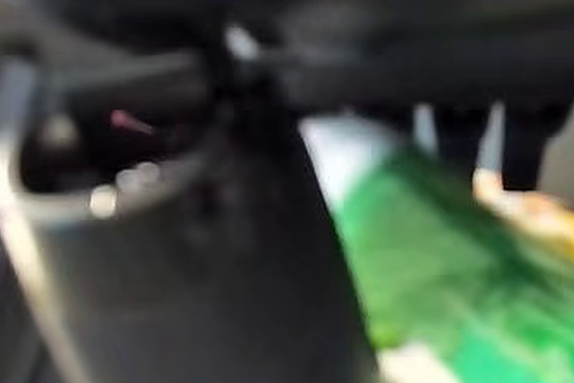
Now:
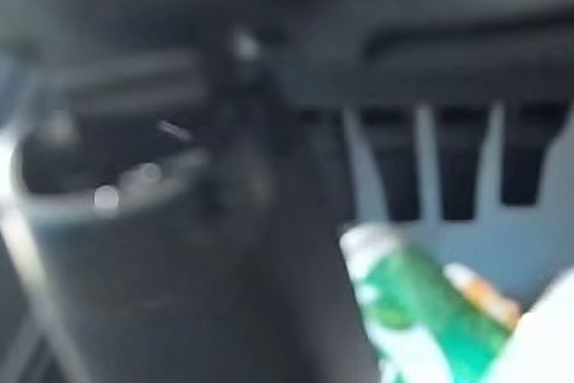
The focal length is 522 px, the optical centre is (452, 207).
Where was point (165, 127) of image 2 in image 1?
moved
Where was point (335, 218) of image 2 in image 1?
on the gripper
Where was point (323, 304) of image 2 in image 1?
on the gripper
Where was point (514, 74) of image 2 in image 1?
on the gripper
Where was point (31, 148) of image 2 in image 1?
on the gripper
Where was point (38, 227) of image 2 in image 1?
on the gripper
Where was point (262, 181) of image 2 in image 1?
on the gripper
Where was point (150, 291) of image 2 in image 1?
on the gripper
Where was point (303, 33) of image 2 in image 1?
on the gripper
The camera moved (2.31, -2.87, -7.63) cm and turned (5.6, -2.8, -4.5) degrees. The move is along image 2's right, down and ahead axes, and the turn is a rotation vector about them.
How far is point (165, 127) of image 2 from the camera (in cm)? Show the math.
In image 1: it moved, so can't triangulate
Estimated depth ≈ 5.3 cm
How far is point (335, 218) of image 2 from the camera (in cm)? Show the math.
In image 1: it moves with the camera, so can't triangulate
Estimated depth ≈ 6.8 cm
